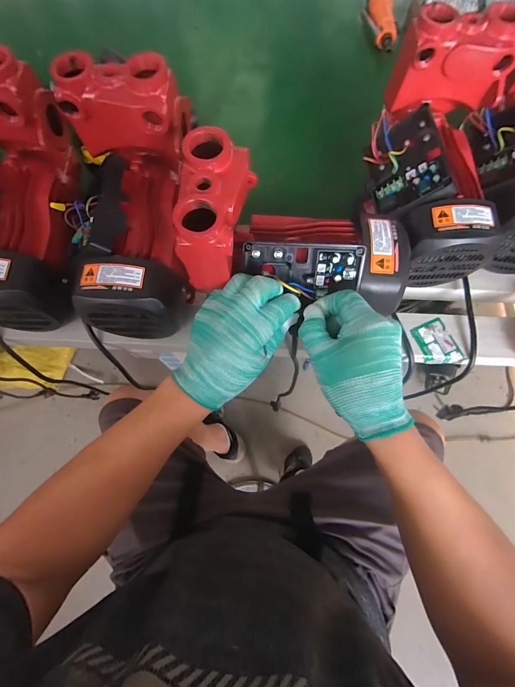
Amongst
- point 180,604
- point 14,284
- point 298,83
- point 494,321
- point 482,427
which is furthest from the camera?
point 482,427

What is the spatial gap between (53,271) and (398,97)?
0.470 m

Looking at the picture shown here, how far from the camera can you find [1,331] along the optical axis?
1.463 feet

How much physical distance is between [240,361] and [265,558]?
0.716 feet

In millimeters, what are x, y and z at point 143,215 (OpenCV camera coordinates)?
(-131, -147, 361)

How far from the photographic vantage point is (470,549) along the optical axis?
25.8 cm

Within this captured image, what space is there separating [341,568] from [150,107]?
1.995 ft

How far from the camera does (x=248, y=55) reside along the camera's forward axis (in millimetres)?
595

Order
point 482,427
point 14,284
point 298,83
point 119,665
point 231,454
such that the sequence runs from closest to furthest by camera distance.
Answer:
point 119,665 → point 14,284 → point 298,83 → point 231,454 → point 482,427

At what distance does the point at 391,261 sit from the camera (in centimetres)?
33.3

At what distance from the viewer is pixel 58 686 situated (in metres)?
0.187

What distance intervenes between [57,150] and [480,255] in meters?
0.528

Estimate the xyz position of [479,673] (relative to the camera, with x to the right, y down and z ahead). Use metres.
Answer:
(0.180, 0.267, 0.254)

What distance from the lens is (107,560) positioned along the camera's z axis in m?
0.537

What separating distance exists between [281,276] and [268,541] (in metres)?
0.318

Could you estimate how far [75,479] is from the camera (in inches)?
11.54

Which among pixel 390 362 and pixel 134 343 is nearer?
pixel 390 362

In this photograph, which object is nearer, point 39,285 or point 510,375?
point 39,285

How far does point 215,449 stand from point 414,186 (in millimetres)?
855

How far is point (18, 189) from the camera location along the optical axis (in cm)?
37.4

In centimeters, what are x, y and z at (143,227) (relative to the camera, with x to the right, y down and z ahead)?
(-13.0, -13.2, 35.8)

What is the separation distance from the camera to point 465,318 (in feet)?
1.429
